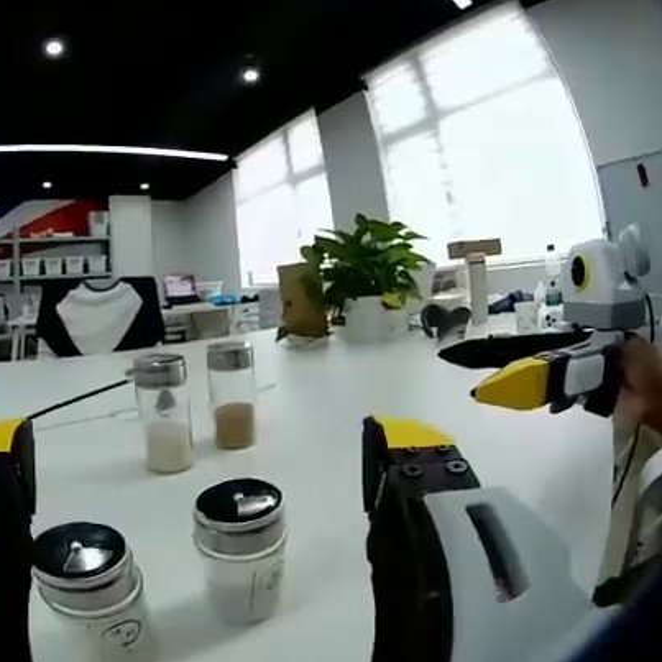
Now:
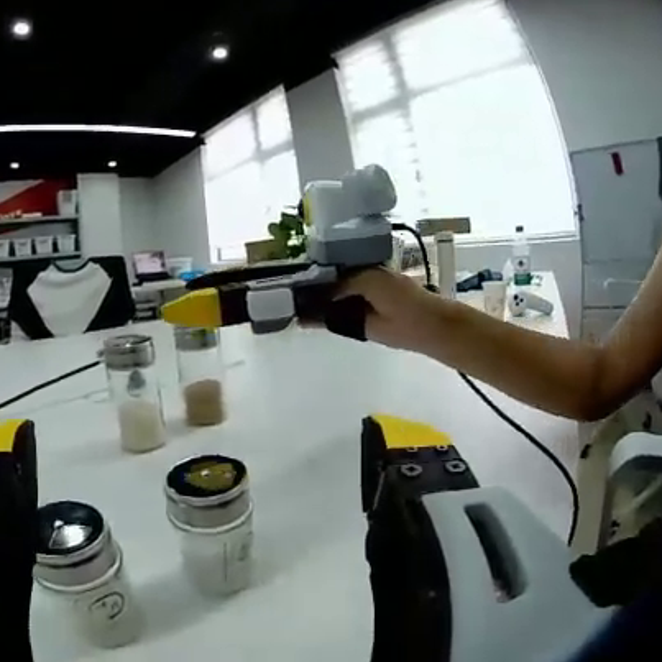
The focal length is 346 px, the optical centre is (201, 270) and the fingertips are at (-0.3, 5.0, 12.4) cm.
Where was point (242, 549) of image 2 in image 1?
[272, 578]
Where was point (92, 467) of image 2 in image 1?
[116, 487]
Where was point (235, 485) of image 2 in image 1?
[269, 511]
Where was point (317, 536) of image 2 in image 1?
[349, 564]
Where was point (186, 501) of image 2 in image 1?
[215, 527]
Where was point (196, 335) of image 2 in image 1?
[228, 356]
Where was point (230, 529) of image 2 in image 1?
[261, 557]
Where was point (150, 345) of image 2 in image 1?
[182, 364]
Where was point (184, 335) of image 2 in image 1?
[217, 355]
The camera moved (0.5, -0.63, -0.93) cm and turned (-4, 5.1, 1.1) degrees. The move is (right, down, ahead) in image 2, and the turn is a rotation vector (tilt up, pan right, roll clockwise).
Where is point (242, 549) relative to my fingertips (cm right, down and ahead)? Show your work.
Match in image 1: (272, 578)
Lens distortion: too large to triangulate
Depth by eye ≈ 14.3 cm
Right of the camera ≈ 2.3 cm
Down from the camera ≈ 15.3 cm
From the fingertips = (right, down, depth) - fingertips = (2.3, 15.3, 14.3) - (-0.3, 5.0, 12.4) = (2.6, 10.3, 1.9) cm
Would the fingertips close on that exact spot? no
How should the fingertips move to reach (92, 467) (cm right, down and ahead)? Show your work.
Match in image 1: (116, 487)
Lens distortion: too large to triangulate
Depth by eye ≈ 30.1 cm
Right of the camera ≈ -11.1 cm
Down from the camera ≈ 20.2 cm
From the fingertips = (right, down, depth) - fingertips = (-11.1, 20.2, 30.1) - (-0.3, 5.0, 12.4) = (-10.8, 15.2, 17.7) cm
Would the fingertips close on that exact spot? no
